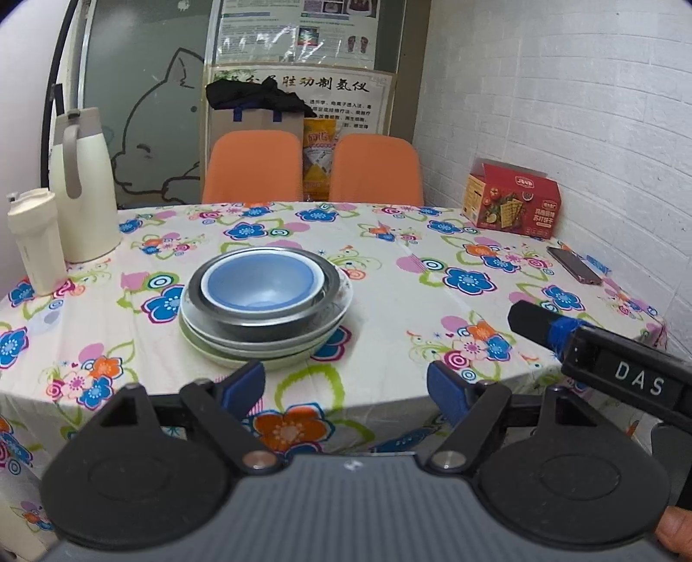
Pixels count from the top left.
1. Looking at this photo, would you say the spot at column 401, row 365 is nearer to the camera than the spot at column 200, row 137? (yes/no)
yes
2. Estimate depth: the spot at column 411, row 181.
122.5 cm
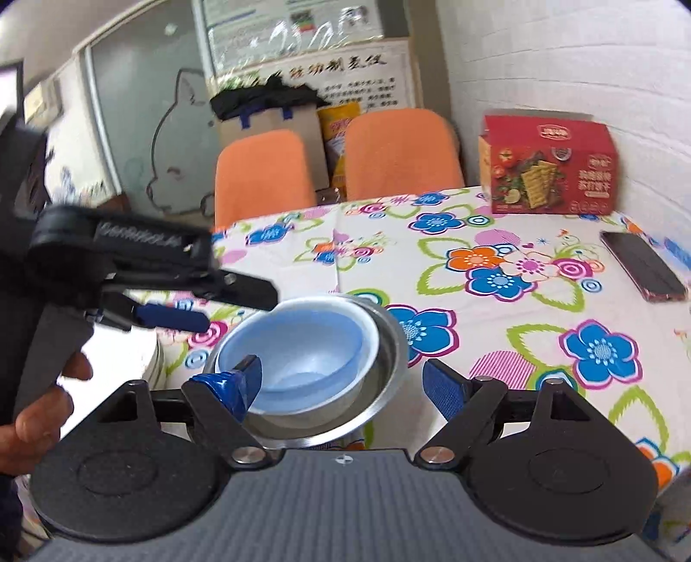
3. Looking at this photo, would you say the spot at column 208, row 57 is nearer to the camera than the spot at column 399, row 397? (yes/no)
no
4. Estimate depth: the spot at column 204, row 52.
114.5 cm
